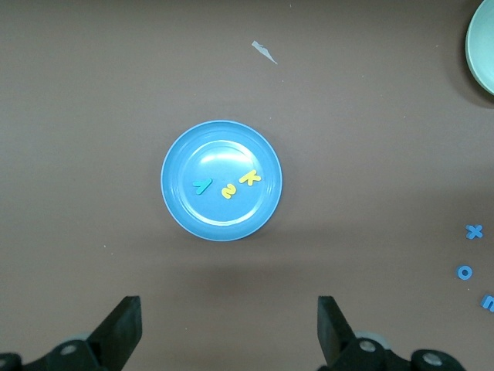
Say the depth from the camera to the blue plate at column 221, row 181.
503 mm
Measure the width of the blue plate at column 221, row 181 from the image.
196 mm
